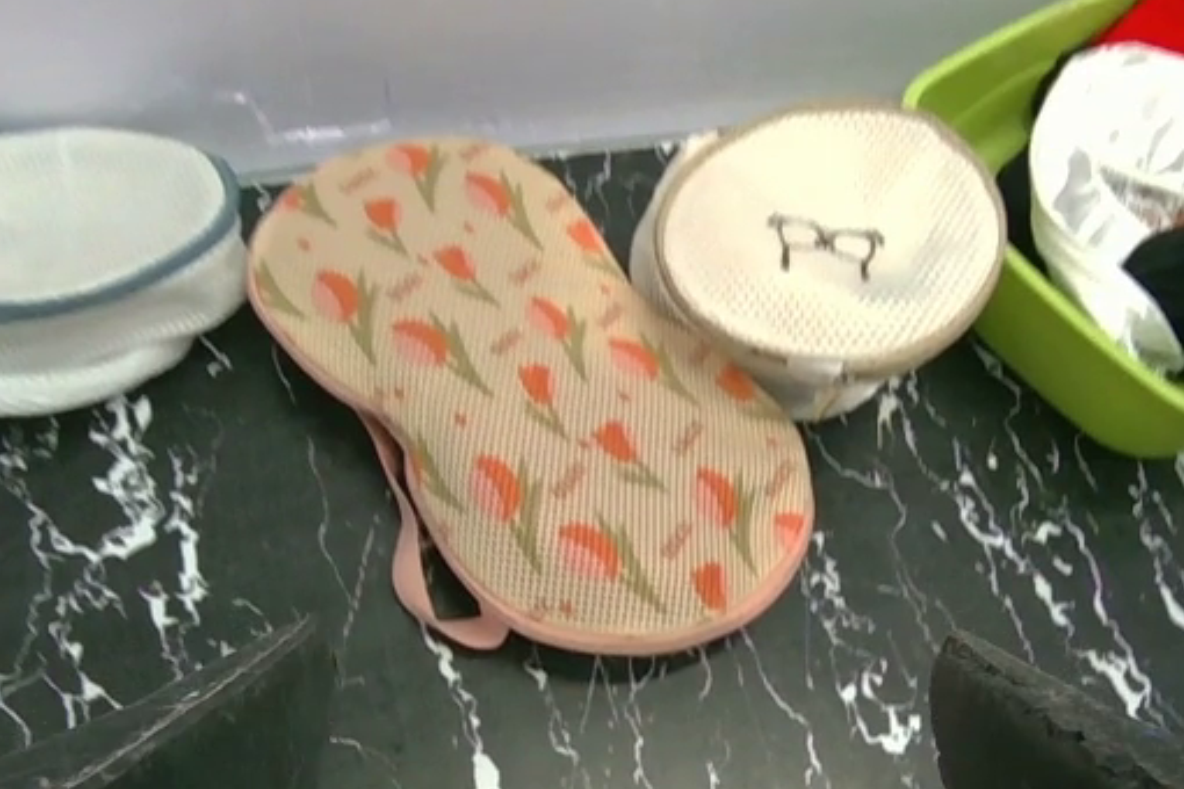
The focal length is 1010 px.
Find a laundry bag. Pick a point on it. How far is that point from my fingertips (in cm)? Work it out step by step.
Where the fingertips would meet: at (628, 656), depth ≈ 14.9 cm
Laundry bag: at (595, 462), depth ≈ 44.8 cm
Forward = object depth - fingertip depth = 44.8 - 14.9 = 29.9 cm
Right of the fingertips ≈ -1.8 cm
Down from the fingertips ≈ -4.8 cm
Distance = √(forward² + right² + down²) = √(29.9² + (-1.8)² + (-4.8)²) = 30.3 cm
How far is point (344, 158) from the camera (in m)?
0.510
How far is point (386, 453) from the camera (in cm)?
46.9
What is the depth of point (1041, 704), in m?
0.109
